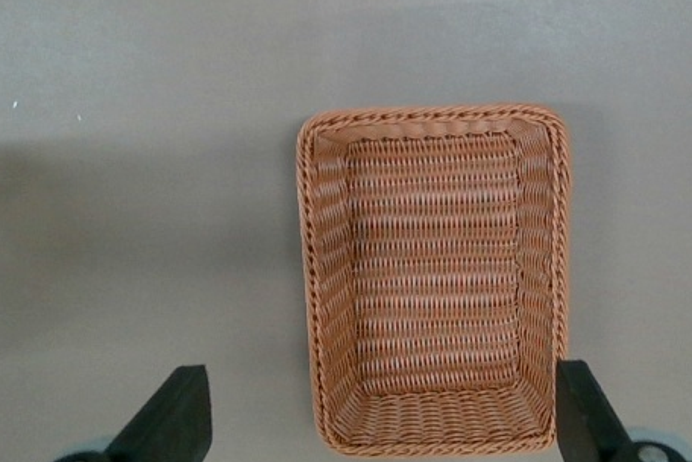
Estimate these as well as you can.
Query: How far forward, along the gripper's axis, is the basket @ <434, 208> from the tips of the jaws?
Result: The basket @ <434, 208> is 42.1cm ahead.
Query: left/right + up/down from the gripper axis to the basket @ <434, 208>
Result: Go 2.7cm to the right and 3.9cm down.
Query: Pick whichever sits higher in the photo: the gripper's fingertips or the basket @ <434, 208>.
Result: The basket @ <434, 208> is higher in the photo.
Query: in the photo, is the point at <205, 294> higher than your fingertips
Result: Yes.
